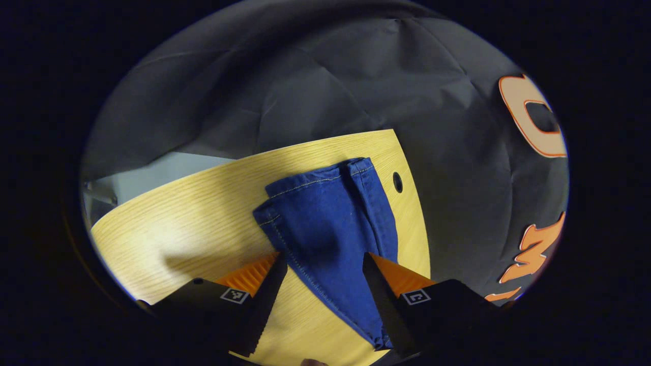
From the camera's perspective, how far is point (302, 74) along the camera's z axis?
357 mm

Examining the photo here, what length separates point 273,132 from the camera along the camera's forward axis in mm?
579

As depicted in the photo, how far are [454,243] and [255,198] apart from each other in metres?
0.65

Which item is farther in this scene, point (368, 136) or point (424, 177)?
point (424, 177)

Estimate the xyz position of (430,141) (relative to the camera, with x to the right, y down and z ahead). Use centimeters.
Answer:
(32.0, -15.8, 39.7)

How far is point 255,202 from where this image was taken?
0.15 metres

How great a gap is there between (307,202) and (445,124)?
0.45 meters

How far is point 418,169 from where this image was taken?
46.8cm

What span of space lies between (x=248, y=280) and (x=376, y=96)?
53.4cm

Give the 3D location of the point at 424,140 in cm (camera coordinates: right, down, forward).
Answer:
(30.7, -16.4, 41.2)

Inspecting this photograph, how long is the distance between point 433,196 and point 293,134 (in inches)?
22.12

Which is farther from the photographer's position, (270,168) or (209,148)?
(209,148)

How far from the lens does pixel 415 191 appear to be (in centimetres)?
48.4

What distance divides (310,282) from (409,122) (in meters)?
0.52

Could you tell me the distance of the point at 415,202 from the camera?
464 mm

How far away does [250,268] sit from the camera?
101 millimetres

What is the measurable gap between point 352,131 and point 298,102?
0.22 meters

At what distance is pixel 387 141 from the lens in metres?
0.41

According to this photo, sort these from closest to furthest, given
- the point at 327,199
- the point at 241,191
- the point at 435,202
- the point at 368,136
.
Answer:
1. the point at 241,191
2. the point at 327,199
3. the point at 368,136
4. the point at 435,202

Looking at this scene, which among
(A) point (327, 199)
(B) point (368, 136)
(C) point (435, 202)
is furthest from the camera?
(C) point (435, 202)

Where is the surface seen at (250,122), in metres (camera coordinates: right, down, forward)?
(-0.266, -0.268, 0.506)

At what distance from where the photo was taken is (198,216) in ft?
0.35
